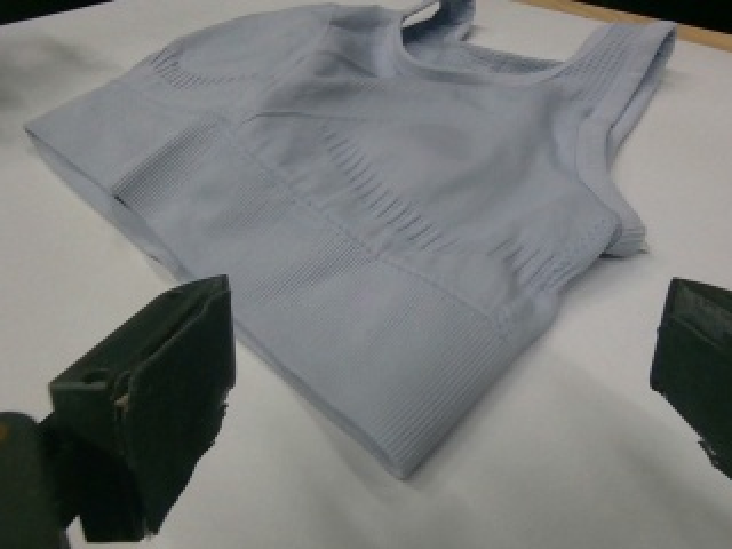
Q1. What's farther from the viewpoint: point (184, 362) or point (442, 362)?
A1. point (442, 362)

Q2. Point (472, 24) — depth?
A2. 16.2 inches

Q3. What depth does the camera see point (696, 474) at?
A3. 5.4 inches

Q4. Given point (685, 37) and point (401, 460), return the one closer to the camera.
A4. point (401, 460)

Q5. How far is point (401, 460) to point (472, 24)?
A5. 15.2 inches

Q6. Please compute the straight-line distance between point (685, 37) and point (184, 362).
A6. 19.7 inches

